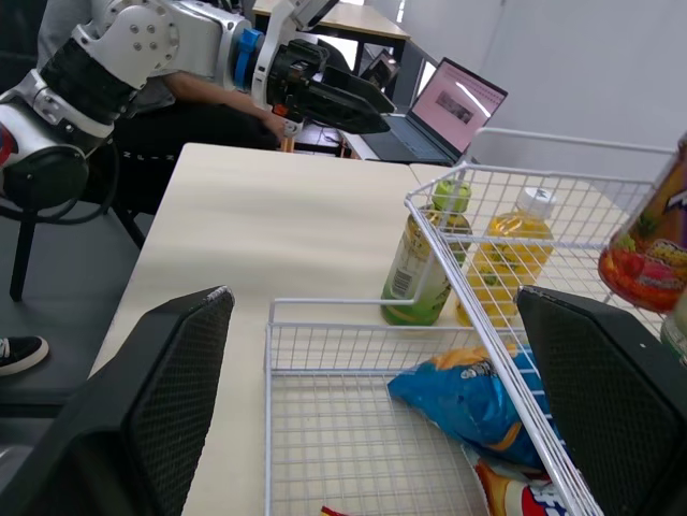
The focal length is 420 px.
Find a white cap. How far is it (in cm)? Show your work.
Position in the image: (538, 201)
Edges: (519, 193), (552, 208)
Size in the image = sqrt((552 - 519)**2 + (208 - 193)**2) = 36 px
Real size ~ 3.2 cm
Distance from the camera = focal length * real size / size in the image = 420 * 3.2 / 36 = 37.3 cm
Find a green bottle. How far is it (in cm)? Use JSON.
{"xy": [413, 252], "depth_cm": 40.0}
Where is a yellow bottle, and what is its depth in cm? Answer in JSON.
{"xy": [501, 268], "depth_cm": 40.1}
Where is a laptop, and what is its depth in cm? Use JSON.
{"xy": [456, 102], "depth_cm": 116.1}
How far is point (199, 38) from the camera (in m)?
0.34
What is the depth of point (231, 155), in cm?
72.1
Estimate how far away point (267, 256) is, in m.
0.52
